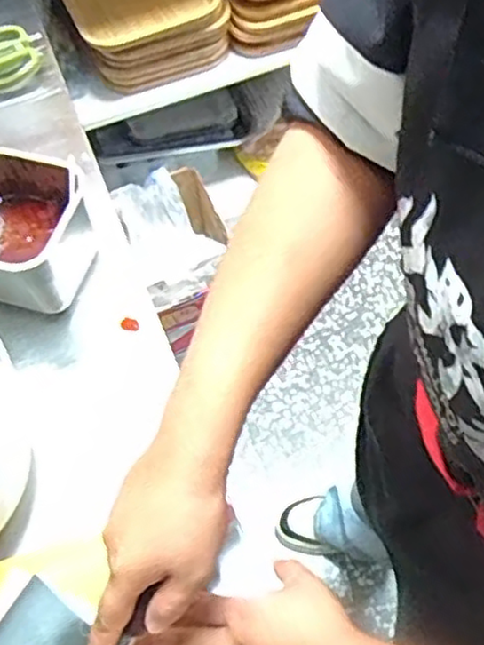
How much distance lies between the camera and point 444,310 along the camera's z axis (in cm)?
27.1

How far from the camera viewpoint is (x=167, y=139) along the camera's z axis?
1.475m

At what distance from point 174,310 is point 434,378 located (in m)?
0.992

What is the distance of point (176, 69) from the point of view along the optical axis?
1217 millimetres

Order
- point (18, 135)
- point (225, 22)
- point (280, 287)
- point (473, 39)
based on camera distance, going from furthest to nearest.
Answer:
1. point (225, 22)
2. point (18, 135)
3. point (280, 287)
4. point (473, 39)

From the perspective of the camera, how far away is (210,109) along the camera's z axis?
1.505m

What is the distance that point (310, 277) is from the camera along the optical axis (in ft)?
1.268

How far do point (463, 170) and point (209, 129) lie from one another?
52.18 inches

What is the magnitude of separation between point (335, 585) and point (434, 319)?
106.5cm

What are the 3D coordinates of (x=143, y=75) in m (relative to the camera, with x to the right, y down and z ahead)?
(-0.169, -0.422, 1.197)

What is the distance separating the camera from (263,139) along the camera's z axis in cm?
150.4

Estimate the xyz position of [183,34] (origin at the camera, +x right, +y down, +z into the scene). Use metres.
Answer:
(-0.097, -0.478, 1.160)

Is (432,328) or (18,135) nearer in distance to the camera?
(432,328)

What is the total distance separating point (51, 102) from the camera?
2.465 feet

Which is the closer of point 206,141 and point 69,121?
point 69,121

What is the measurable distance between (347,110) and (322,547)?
1.047 m

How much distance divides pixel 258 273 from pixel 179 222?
103.7cm

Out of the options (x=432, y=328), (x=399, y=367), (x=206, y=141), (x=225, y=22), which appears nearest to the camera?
(x=432, y=328)

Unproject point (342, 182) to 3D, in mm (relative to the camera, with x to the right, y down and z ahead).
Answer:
(55, -76, 377)

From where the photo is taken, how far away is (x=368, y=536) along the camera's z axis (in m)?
1.121

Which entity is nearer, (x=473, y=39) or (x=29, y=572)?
(x=473, y=39)

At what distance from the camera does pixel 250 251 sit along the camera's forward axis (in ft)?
1.279

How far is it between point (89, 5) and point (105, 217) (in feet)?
1.177
